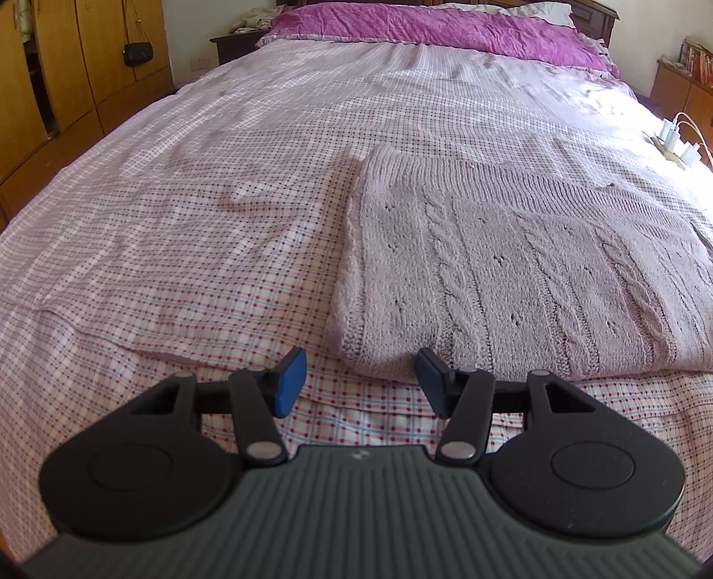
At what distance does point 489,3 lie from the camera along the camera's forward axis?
1.302 m

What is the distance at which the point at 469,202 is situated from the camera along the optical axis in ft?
0.891

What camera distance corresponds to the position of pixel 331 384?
163 mm

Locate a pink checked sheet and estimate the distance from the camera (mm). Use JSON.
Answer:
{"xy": [200, 187], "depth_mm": 290}

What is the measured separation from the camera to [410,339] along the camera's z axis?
0.168m

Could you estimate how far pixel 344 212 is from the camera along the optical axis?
27.3 cm

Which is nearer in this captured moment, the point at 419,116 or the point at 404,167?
the point at 404,167

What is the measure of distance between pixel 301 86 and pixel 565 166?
1.646 ft

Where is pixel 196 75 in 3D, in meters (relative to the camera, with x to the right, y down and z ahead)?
(-1.238, -1.494, 1.924)

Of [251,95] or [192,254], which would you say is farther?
[251,95]

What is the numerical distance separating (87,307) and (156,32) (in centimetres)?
255.2

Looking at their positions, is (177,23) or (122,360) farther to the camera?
(177,23)

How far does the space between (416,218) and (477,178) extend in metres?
0.101

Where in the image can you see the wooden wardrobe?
[67, 80]

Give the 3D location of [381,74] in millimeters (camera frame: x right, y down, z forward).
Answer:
(45, -438, 630)

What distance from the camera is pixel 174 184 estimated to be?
298mm

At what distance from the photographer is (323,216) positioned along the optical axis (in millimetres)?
263

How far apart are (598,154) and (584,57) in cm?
139.7

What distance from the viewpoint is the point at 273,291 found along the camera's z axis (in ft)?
0.668
